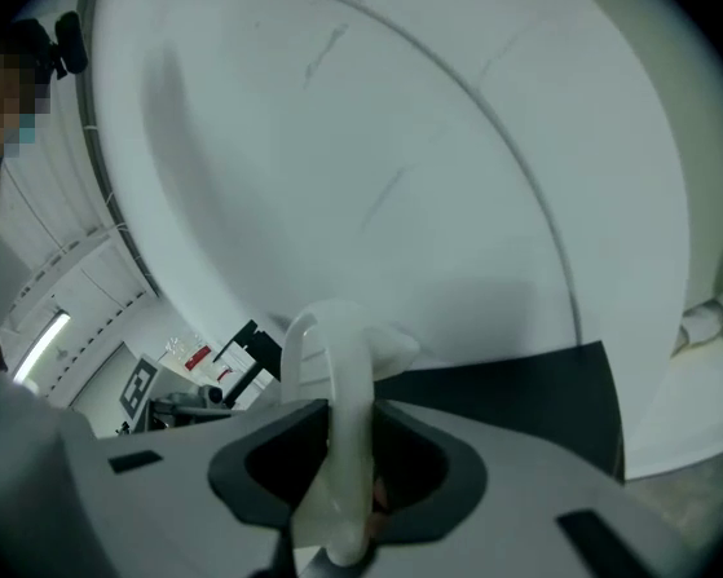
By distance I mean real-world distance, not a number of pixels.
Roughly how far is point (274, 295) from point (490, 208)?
265 mm

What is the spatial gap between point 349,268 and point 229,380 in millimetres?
1355

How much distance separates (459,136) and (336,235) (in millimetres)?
106

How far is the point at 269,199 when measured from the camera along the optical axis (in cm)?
16.3

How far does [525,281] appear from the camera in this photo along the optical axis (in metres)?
0.100

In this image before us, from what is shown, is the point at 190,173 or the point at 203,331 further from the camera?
the point at 203,331

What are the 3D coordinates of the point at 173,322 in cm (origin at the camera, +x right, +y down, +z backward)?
(-299.3, 49.5, -234.1)

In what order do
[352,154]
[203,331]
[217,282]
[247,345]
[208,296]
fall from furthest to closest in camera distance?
1. [203,331]
2. [208,296]
3. [217,282]
4. [247,345]
5. [352,154]

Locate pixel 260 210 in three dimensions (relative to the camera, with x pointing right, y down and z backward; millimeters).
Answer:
(-100, -81, -177)

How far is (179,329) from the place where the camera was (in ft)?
7.707

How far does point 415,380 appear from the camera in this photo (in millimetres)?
192

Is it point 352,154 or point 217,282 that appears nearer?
point 352,154

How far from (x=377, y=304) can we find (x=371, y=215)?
7.9cm

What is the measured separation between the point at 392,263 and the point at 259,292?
0.236 m

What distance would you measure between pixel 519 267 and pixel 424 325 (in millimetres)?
86

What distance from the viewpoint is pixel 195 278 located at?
476 mm

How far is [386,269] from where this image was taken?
0.149m

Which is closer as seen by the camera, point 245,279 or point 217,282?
point 245,279

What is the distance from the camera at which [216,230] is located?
0.246 meters

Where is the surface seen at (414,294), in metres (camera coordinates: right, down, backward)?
(0.041, 0.004, -0.149)

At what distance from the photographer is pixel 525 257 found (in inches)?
3.69

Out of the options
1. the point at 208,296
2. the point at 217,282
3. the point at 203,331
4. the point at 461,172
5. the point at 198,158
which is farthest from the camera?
the point at 203,331

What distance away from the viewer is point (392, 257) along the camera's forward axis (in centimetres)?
14.0
